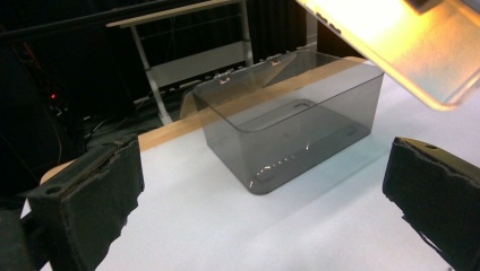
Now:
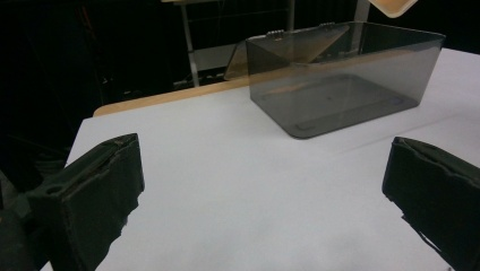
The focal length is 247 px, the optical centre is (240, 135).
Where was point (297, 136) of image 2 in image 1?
[256, 192]
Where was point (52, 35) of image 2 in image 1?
out of view
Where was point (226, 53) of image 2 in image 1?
[186, 66]
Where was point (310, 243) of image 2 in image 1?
out of view
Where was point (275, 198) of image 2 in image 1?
out of view
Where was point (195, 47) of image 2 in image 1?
[152, 64]
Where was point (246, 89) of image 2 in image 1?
[202, 133]
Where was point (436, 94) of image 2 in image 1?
[386, 115]
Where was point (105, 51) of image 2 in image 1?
[55, 80]
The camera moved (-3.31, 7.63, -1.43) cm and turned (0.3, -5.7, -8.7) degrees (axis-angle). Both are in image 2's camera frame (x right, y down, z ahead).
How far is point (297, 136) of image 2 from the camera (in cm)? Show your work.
In image 1: (256, 192)
Lens distortion: small
Without the rotation = (256, 192) rotated by (-0.3, 5.7, 8.7) degrees = (272, 198)
Shift in y = 198 - 136 = 62 px
Pixels from centre = 198 - 135 = 63 px
Depth = (focal length * move down - pixels from centre * move ahead) / shift = (247 * 7.63 - 63 * (-1.43)) / 62 = (1884.61 - (-90.09)) / 62 = 1974.7 / 62 = 31.9 cm
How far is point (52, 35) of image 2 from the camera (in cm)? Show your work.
In image 1: out of view, so can't triangulate
Depth: about 124.1 cm
